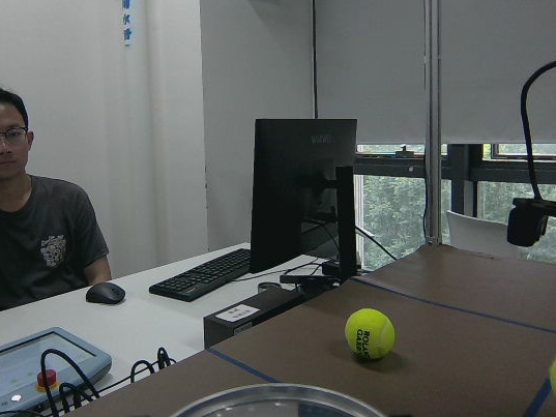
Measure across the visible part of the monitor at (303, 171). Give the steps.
Actual size ≈ 31.6 cm
Edge pixels: (303, 119), (303, 252)
Apparent size = 252 − 119 = 133 px
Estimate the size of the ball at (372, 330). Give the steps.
Actual size ≈ 6.7 cm
Edge pixels: (353, 350), (386, 317)
Apparent size = √((386 − 353)² + (350 − 317)²) = 47 px
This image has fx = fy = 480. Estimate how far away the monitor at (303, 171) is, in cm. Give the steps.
Distance = focal length × actual size ÷ apparent size = 480 × 31.6 ÷ 133 = 114.0 cm
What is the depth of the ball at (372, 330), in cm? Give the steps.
Distance = focal length × actual size ÷ apparent size = 480 × 6.7 ÷ 47 = 68.4 cm
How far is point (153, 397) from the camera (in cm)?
60.2
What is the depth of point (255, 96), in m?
2.563
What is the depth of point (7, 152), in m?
1.295
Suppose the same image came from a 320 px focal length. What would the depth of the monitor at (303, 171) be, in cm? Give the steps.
Distance = focal length × actual size ÷ apparent size = 320 × 31.6 ÷ 133 = 76.0 cm
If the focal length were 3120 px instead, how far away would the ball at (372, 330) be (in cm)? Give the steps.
Distance = focal length × actual size ÷ apparent size = 3120 × 6.7 ÷ 47 = 444.8 cm
